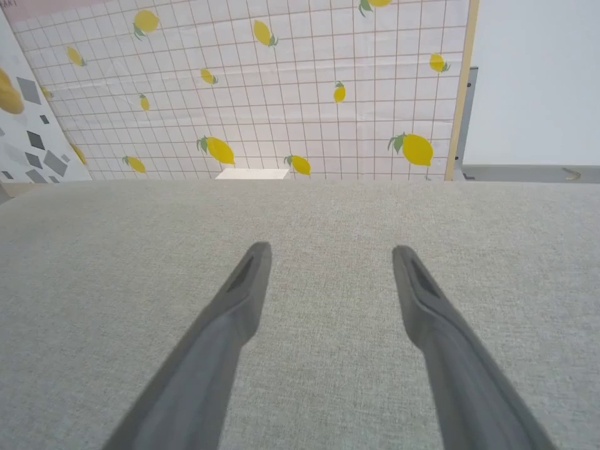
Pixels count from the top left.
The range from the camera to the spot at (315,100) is 82.1 cm.
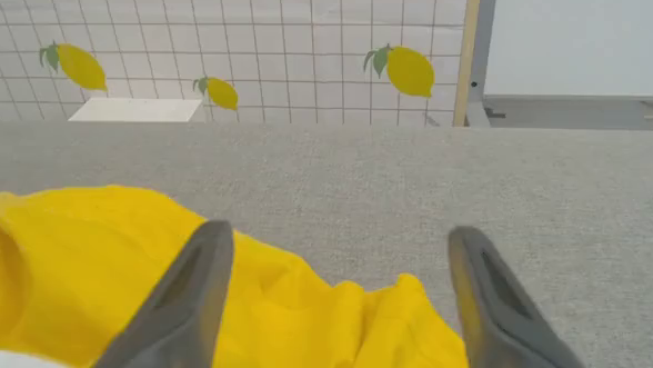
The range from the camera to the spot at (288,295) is 26.7 cm.
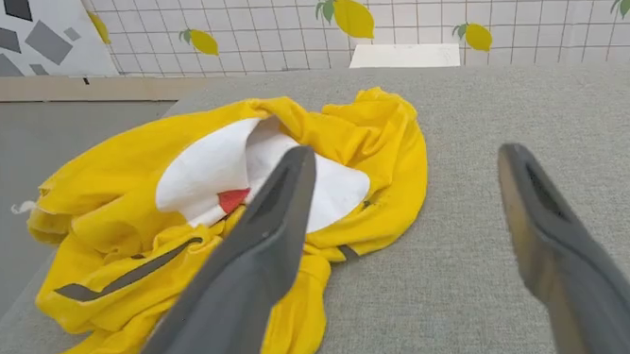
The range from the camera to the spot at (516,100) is 36.5 cm.
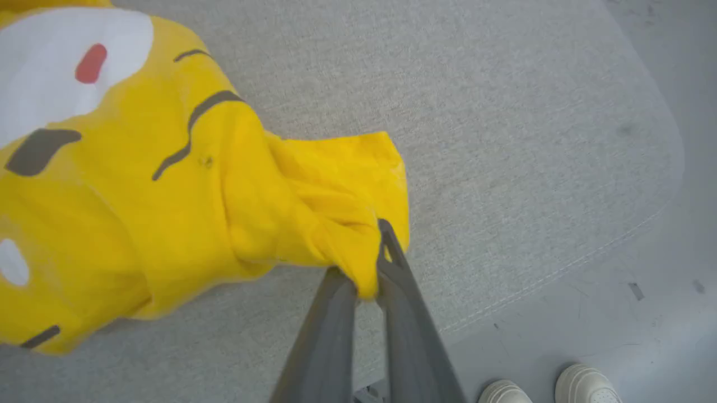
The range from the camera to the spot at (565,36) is 21.4 cm.
